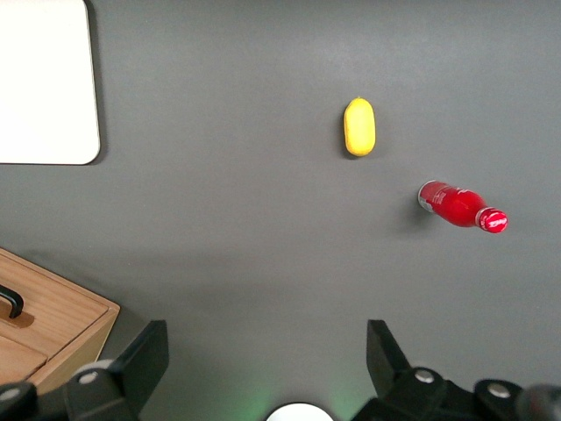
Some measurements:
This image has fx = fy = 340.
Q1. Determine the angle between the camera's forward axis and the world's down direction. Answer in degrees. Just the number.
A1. 11

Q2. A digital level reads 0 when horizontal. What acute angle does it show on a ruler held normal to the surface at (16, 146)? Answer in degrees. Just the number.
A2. 89

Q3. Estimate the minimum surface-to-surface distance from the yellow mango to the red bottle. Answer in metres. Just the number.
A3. 0.11

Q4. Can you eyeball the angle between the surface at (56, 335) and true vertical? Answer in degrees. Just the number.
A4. 2

